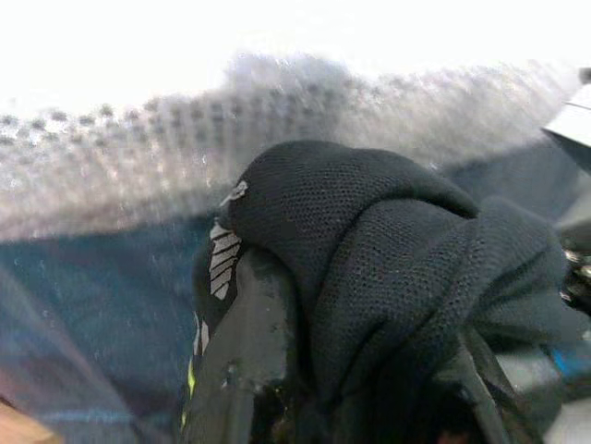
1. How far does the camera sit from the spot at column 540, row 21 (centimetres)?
roughly 16.0 cm
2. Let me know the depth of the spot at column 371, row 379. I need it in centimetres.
roughly 6.2 cm
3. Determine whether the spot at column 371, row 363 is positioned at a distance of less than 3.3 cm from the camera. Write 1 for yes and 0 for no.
0
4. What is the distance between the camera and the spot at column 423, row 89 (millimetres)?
roughly 165 mm
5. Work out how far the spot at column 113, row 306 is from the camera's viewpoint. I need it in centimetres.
roughly 22.3 cm
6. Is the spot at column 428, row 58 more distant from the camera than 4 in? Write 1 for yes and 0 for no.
1
